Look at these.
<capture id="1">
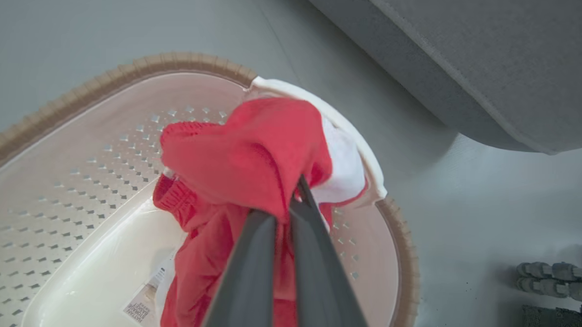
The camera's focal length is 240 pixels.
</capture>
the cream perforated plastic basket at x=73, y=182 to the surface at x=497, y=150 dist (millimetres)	581
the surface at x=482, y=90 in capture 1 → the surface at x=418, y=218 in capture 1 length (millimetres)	185
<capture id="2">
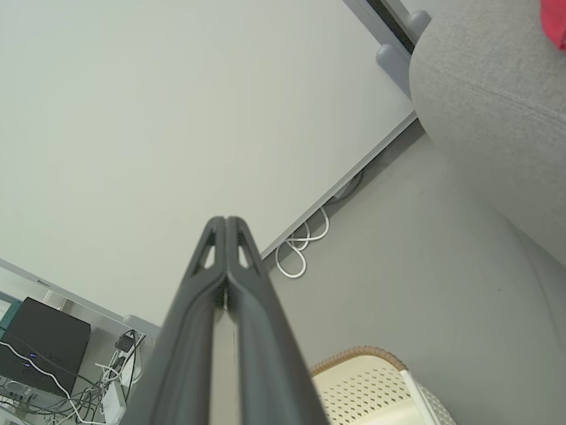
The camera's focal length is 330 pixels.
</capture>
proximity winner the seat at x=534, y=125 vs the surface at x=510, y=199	seat at x=534, y=125
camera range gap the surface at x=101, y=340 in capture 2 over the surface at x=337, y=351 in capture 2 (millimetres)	1144
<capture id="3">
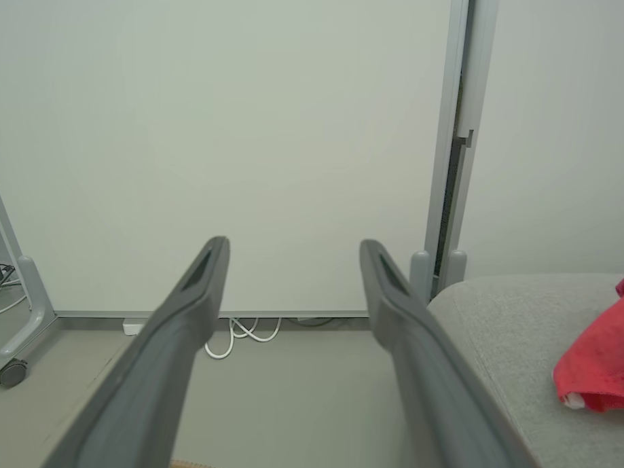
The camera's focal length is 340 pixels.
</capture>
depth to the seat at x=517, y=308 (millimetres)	383
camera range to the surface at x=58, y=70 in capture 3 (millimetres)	601
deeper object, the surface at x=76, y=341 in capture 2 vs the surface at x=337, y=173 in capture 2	surface at x=76, y=341 in capture 2
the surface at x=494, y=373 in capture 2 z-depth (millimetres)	475
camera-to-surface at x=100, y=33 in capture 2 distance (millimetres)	534
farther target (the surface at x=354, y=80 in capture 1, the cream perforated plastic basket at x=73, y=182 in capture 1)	surface at x=354, y=80 in capture 1
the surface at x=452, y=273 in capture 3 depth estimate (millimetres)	768
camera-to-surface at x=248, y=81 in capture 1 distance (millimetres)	154
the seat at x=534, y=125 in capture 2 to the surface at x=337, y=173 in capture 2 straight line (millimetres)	558
